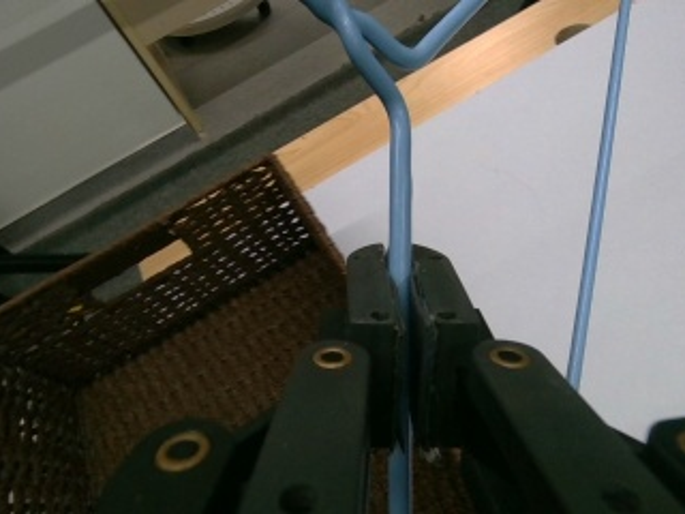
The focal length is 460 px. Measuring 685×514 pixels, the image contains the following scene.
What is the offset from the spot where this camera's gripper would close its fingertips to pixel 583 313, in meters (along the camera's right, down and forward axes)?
(0.162, 0.034, 0.219)

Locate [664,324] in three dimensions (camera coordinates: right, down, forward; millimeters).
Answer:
(224, 47, 319)

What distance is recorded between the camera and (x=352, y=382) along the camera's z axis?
6.7cm

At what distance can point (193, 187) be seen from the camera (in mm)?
1348

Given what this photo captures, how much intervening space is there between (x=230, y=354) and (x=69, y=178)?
1247 mm

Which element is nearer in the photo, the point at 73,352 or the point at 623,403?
the point at 623,403

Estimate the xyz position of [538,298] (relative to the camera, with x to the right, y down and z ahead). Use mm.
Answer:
(149, 32, 351)

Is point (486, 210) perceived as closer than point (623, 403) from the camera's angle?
No

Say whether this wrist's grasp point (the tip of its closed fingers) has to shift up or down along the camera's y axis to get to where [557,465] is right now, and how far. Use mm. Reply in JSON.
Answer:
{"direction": "down", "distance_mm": 17}

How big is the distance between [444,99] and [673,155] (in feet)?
0.72

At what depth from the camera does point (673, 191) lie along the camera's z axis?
367 millimetres

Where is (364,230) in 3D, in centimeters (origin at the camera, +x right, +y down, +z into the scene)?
(2.0, -2.4, 42.2)

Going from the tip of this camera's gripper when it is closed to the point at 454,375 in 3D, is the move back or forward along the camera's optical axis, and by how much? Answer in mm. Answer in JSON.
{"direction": "back", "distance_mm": 33}

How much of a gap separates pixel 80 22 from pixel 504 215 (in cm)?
116.6

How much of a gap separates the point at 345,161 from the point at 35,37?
3.348ft

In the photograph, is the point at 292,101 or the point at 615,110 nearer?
the point at 615,110

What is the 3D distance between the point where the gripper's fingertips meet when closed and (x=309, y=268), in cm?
30.2

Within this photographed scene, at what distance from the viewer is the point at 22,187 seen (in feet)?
4.31

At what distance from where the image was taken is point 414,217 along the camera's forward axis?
41.5 centimetres

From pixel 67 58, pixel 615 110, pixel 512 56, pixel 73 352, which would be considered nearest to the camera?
pixel 73 352

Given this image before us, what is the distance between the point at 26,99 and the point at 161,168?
14.88 inches

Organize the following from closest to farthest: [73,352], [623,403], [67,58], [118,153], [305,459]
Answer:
[305,459]
[623,403]
[73,352]
[67,58]
[118,153]

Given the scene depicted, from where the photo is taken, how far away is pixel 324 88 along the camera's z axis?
1421 mm

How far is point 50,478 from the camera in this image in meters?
0.33

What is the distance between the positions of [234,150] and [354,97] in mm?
391

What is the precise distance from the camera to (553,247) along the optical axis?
0.37 meters

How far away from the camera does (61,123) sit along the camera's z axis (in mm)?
1243
